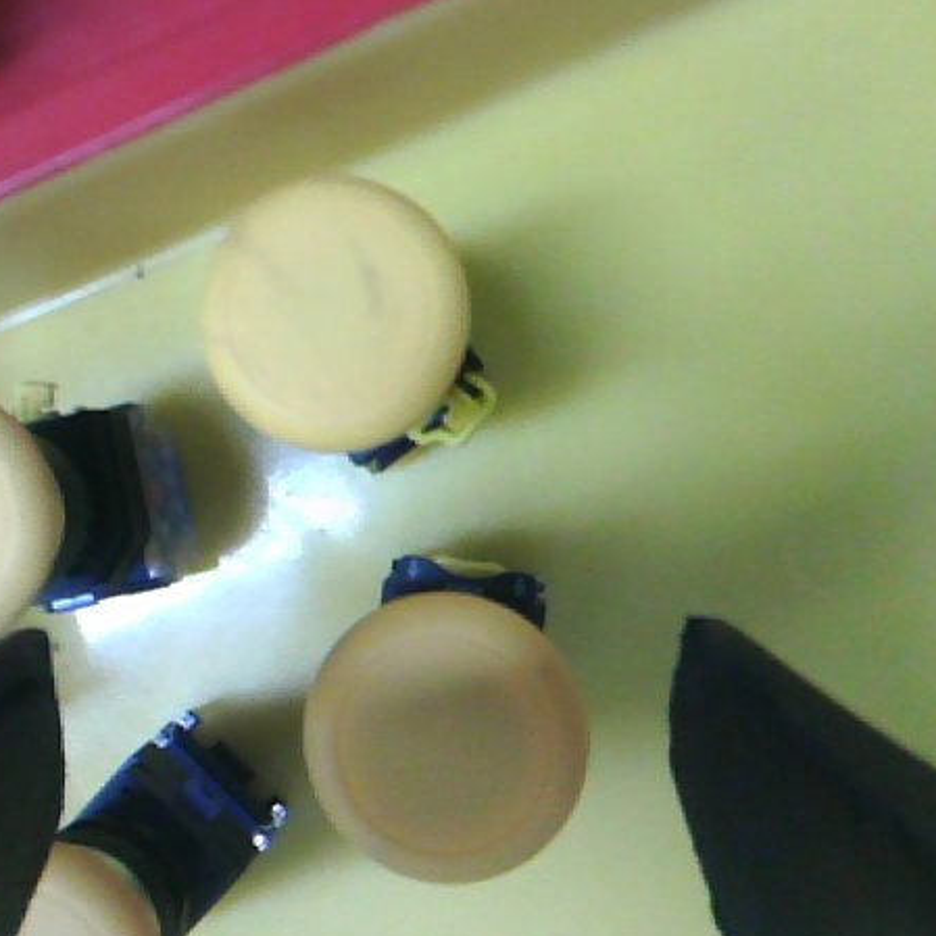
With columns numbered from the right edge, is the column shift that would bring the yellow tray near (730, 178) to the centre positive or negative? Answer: positive
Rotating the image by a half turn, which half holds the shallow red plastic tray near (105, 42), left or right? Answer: right
